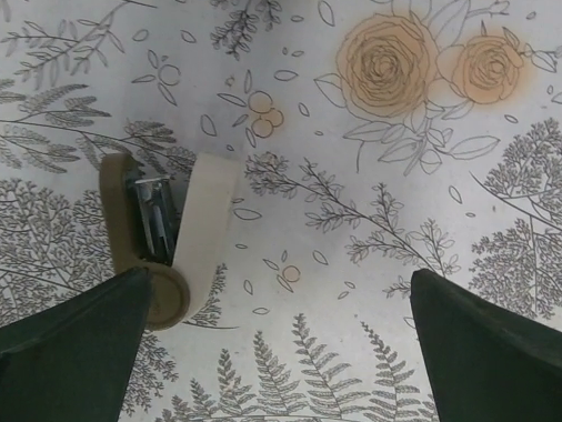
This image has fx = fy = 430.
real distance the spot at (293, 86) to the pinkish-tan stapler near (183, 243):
7.4 centimetres
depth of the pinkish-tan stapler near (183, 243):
15.8 centimetres
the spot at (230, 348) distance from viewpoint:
19.1 centimetres
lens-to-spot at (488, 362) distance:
9.2 centimetres
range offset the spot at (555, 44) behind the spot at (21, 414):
9.1 centimetres
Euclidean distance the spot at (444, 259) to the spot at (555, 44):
9.6 centimetres
